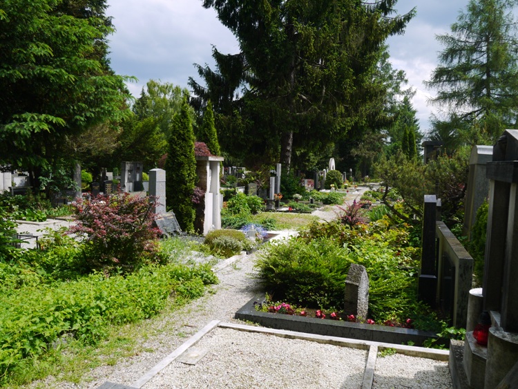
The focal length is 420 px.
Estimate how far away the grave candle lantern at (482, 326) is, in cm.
303.1
